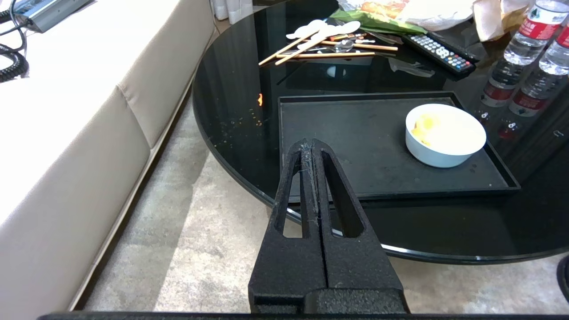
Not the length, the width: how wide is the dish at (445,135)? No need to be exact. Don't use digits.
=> one hundred twenty-four millimetres
